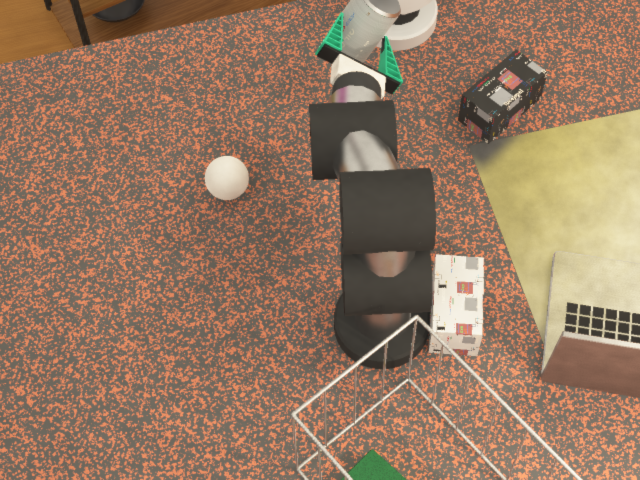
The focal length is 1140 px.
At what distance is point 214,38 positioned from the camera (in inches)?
77.37

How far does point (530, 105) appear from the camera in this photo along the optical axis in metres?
1.87

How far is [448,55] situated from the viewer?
6.365 feet

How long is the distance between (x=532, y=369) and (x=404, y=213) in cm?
37.5

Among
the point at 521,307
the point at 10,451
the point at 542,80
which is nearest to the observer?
the point at 10,451

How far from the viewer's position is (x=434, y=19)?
1.94 meters

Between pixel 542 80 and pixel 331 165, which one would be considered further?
pixel 542 80

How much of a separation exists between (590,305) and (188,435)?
0.61 meters

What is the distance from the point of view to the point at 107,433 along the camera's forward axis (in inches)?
63.21

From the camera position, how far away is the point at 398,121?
6.141 ft

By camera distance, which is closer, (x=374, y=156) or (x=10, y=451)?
(x=374, y=156)

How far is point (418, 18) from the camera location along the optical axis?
193.6 cm

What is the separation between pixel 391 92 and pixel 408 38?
23.7cm

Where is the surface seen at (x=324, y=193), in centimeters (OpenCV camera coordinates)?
(0.7, -7.3, 180.3)

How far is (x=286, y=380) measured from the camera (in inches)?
64.67

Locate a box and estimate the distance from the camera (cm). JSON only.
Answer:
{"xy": [457, 304], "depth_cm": 162.1}

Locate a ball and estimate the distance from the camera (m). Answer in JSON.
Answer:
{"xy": [226, 178], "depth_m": 1.745}

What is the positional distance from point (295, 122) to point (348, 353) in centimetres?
42.9

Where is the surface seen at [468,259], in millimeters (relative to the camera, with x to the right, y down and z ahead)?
(215, 28, 1657)
